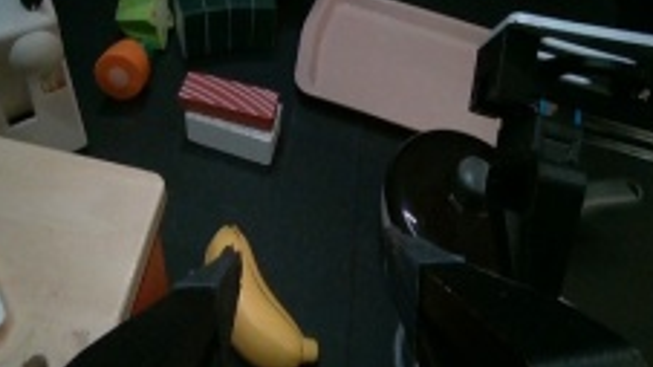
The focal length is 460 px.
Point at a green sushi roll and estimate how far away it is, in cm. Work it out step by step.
Pixel: (218, 13)
Edge pixels: (174, 25), (274, 12)
Size in pixels = √((274 - 174)² + (25 - 12)²) = 101 px
Actual size ≈ 9.3 cm
Depth = focal length · actual size / size in pixels = 460 · 9.3 / 101 = 42.4 cm
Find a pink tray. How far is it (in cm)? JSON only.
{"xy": [411, 62], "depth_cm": 47.4}
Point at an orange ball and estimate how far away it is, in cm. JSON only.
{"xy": [122, 70], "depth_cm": 37.8}
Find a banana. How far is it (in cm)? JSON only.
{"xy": [258, 301], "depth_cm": 27.4}
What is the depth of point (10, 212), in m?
0.189
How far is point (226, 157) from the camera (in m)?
0.377
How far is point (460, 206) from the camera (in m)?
0.315
